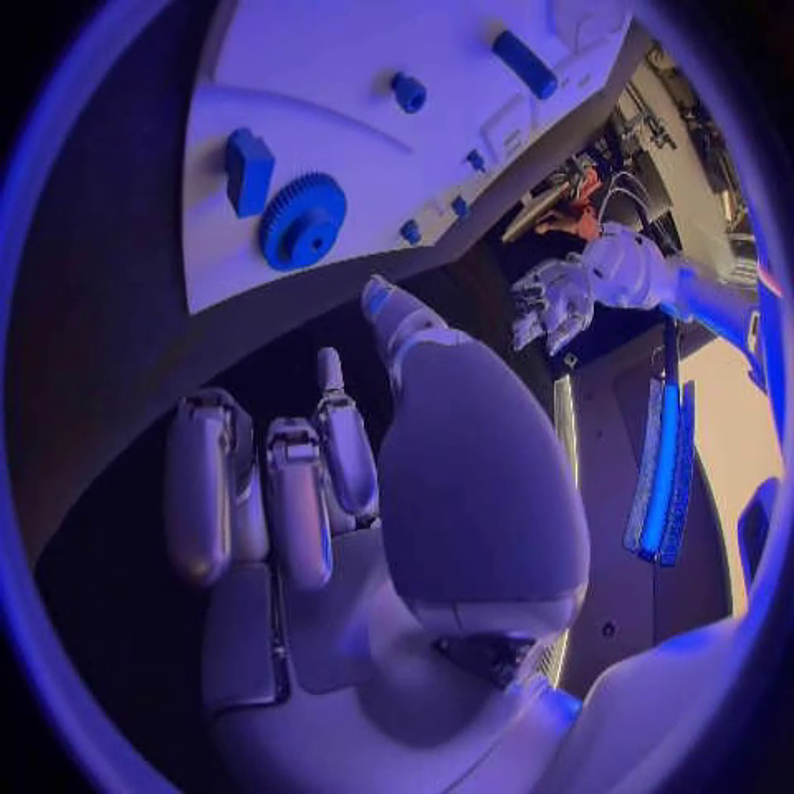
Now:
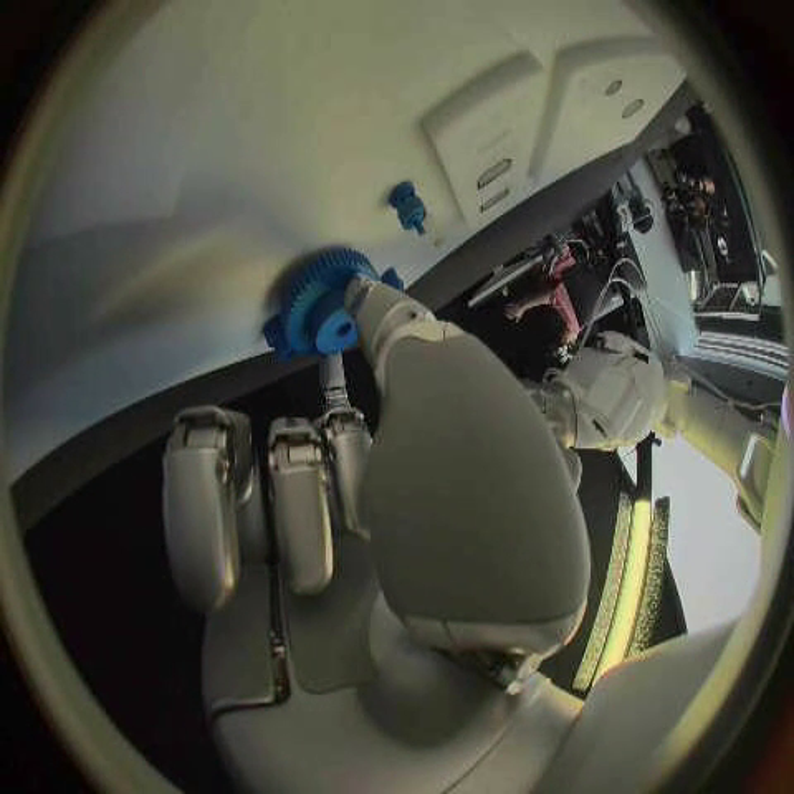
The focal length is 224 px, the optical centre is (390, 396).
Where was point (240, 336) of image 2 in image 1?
[391, 230]
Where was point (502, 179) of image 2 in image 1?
[516, 138]
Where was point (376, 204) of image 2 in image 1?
[462, 160]
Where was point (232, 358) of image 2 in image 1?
[380, 246]
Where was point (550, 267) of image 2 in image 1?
[576, 192]
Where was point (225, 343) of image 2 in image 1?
[385, 232]
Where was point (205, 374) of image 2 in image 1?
[365, 256]
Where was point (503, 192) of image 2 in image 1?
[517, 144]
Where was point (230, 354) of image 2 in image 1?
[381, 243]
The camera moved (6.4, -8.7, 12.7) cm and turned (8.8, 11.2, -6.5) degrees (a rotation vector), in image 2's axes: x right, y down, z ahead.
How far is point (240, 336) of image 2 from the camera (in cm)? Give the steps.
Match in image 1: (391, 230)
Lens distortion: too large to triangulate
Depth by eye: about 12.0 cm
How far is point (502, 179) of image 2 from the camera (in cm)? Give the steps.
Match in image 1: (516, 138)
Lens distortion: too large to triangulate
Depth by eye: about 10.4 cm
